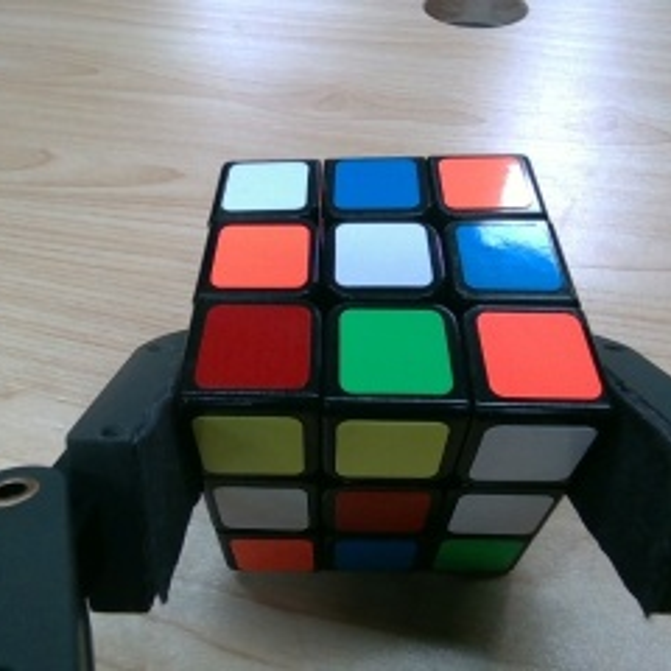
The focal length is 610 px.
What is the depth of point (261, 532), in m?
0.090
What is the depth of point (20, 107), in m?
0.240
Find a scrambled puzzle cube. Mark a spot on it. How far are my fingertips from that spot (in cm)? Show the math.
Where the fingertips would meet: pixel (375, 370), depth ≈ 11.2 cm
Scrambled puzzle cube: pixel (387, 356), depth ≈ 7.4 cm
Ahead = object depth - fingertip depth = 7.4 - 11.2 = -3.8 cm
Right of the fingertips ≈ -0.2 cm
Down from the fingertips ≈ -0.4 cm
Straight-line distance = √(ahead² + right² + down²) = √((-3.8)² + (-0.2)² + (-0.4)²) = 3.8 cm
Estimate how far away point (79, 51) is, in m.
0.272
